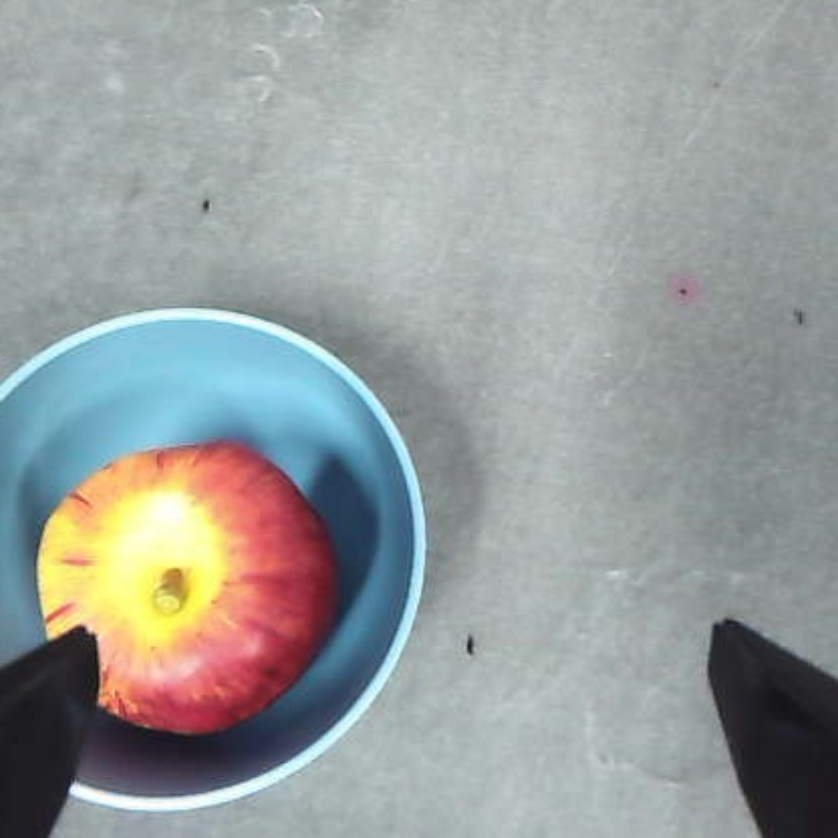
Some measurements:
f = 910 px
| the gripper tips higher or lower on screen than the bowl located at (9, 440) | lower |
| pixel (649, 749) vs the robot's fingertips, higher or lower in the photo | lower |
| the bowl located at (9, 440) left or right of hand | left |
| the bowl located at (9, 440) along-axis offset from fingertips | 117 mm |
